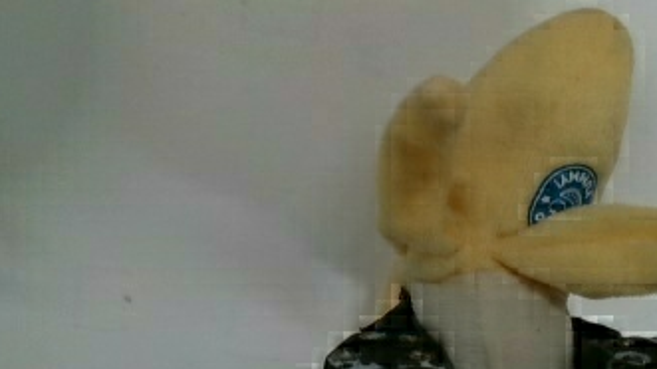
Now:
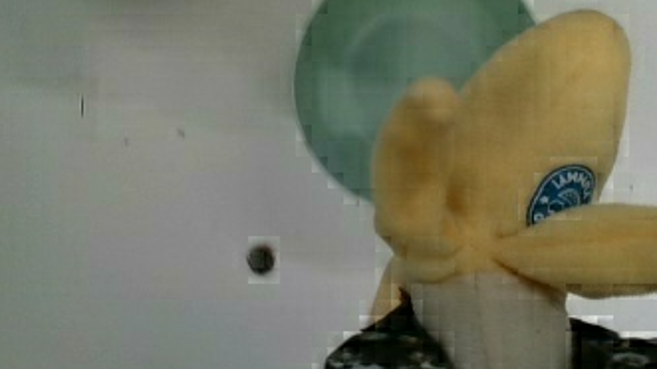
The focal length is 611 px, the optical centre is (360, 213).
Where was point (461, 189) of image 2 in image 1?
moved
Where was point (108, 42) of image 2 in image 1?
out of view
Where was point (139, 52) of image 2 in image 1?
out of view
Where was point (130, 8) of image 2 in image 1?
out of view
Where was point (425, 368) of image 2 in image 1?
on the gripper
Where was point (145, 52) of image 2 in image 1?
out of view
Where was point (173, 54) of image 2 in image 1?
out of view
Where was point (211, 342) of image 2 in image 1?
out of view
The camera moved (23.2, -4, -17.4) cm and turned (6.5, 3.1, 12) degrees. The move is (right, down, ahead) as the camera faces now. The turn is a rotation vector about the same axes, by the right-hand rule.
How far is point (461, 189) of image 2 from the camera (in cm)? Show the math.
Match in image 1: it moved, so can't triangulate
Depth by eye ≈ 16.3 cm
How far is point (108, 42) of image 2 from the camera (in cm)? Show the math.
Match in image 1: out of view, so can't triangulate
Depth by eye ≈ 38.9 cm
